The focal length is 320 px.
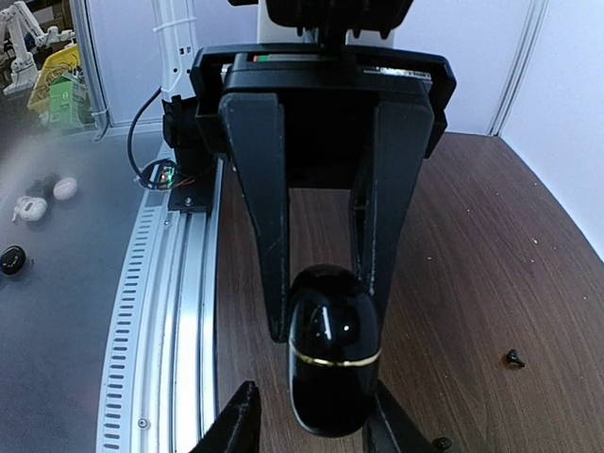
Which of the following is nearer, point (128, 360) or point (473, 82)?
point (128, 360)

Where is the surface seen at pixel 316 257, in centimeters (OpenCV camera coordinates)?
(1.3, 4.2, 41.6)

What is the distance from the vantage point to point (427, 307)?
0.371 meters

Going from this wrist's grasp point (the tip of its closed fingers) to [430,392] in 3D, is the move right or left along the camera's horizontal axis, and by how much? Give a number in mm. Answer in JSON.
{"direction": "right", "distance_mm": 132}

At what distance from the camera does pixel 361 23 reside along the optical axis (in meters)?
0.068

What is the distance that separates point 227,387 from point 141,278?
17.8cm

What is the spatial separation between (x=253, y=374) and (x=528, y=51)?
915 millimetres

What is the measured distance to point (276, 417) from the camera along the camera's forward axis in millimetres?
271

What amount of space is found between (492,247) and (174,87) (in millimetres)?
525

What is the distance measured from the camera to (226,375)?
0.974 feet

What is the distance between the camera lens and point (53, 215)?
16.69 inches

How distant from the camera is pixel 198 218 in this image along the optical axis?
44.5 cm

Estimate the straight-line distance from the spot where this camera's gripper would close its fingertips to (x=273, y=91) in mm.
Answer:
97

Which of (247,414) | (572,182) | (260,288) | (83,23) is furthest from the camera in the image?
(572,182)

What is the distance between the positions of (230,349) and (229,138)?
0.927 ft

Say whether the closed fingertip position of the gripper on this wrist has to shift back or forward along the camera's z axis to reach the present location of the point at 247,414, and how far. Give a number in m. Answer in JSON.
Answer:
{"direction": "back", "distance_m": 0.019}

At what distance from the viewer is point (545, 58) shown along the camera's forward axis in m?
0.559

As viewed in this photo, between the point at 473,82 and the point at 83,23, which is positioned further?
the point at 473,82

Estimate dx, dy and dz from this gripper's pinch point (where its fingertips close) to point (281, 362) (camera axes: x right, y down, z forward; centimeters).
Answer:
(-2.7, 9.0, 22.1)

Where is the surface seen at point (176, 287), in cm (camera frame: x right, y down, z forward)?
(-15.7, 7.6, 36.2)

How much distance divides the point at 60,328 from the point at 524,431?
0.563 metres

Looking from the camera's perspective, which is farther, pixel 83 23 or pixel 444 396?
pixel 83 23

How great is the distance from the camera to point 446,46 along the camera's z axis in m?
0.608

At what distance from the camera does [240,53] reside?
0.330 ft

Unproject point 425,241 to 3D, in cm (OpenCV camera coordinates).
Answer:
(17.6, 2.4, 45.1)

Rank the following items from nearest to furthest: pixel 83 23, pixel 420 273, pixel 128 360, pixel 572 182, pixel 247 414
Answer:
pixel 247 414
pixel 128 360
pixel 420 273
pixel 83 23
pixel 572 182
